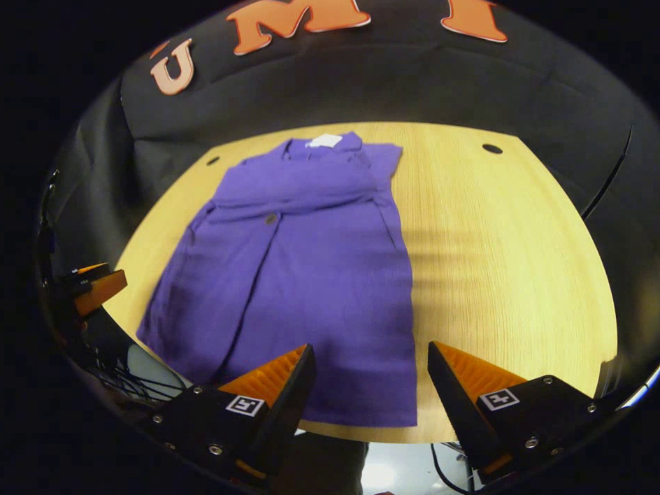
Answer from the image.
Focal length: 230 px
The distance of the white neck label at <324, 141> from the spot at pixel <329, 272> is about 41.9 centimetres.
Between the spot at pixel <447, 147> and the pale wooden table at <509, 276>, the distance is 39.6 centimetres.
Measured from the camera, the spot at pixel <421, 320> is 21.1 centimetres away.
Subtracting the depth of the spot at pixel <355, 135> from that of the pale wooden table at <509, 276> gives -28.1 centimetres.
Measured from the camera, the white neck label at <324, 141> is 51.5 centimetres away.
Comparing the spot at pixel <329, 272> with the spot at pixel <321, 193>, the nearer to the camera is the spot at pixel <329, 272>.
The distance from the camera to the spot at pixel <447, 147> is 44.1 centimetres.
